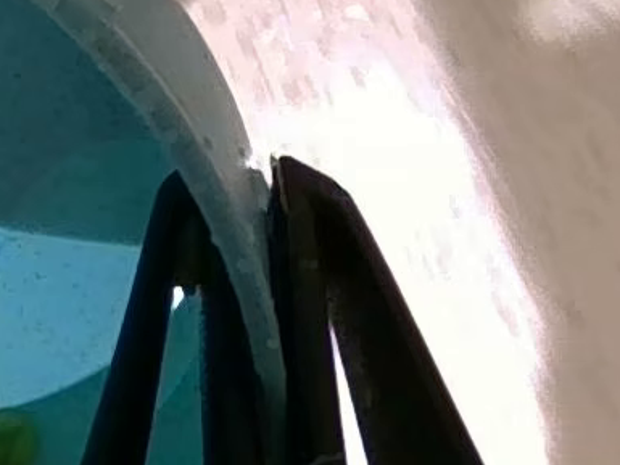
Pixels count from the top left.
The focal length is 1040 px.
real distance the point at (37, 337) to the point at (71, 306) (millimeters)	9
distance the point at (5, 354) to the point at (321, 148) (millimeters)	81
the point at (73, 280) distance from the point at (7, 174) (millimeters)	20
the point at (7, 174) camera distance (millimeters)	158
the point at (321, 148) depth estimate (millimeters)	219
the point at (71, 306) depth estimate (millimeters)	166
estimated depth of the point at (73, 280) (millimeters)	164
